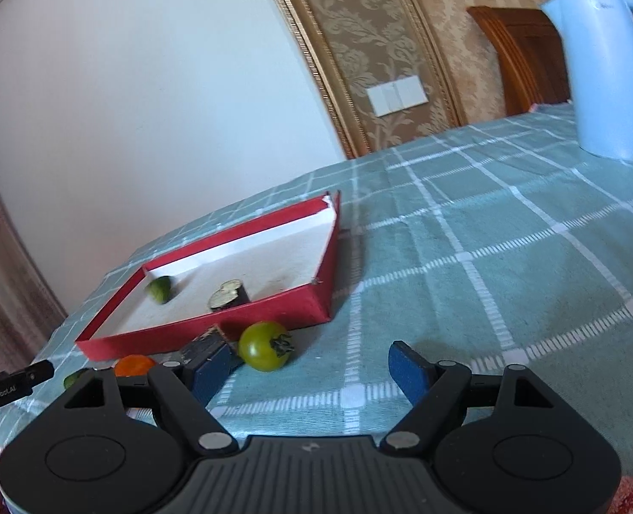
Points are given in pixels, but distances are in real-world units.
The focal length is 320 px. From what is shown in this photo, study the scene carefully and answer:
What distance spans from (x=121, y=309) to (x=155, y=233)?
641mm

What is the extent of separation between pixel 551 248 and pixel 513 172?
0.173 metres

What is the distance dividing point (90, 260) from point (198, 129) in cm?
60.5

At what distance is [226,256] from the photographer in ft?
1.345

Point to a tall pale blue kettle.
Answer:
(602, 72)

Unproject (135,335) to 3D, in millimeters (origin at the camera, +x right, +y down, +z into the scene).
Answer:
(-163, 69, 250)

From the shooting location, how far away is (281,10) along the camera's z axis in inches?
26.33

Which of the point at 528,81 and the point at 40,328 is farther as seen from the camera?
the point at 40,328

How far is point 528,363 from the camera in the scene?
0.410 ft

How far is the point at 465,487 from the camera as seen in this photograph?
0.128 ft

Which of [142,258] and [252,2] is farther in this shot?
[252,2]

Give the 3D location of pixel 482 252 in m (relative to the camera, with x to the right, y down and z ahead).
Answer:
(0.126, -0.005, 0.218)

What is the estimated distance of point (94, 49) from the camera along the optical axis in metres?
0.680

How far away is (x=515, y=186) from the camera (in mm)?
287

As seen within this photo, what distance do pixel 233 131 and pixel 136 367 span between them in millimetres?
815

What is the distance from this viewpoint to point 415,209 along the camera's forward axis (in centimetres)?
32.7

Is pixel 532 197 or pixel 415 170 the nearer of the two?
pixel 532 197

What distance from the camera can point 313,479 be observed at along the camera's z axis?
45 millimetres
